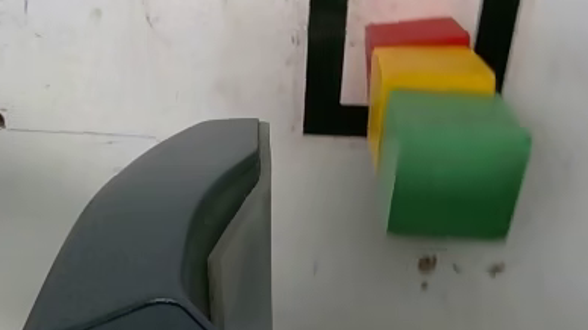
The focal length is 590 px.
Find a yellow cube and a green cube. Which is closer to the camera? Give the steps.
Yellow cube: at (399, 67), depth ≈ 22.3 cm
Green cube: at (453, 147), depth ≈ 18.4 cm
Depths: 18.4 < 22.3
Answer: green cube
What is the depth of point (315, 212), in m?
0.326
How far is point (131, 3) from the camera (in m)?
0.282
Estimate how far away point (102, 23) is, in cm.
28.8
